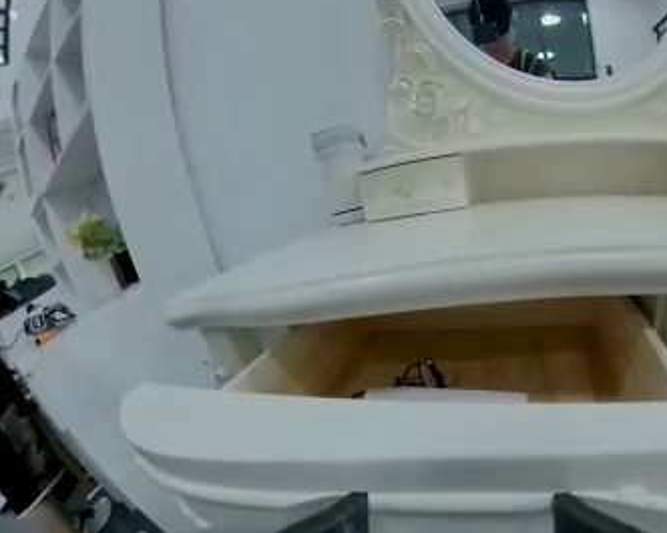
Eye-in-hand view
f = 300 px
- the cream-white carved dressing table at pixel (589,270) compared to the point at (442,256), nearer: cream-white carved dressing table at pixel (589,270)
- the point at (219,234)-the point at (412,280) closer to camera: point at (412,280)
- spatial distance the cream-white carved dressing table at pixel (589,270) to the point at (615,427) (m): 0.102
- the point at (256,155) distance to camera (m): 0.819
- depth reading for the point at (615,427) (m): 0.059
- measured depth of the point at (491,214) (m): 0.333
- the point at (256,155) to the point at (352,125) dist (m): 0.319
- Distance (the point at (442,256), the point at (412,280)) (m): 0.025
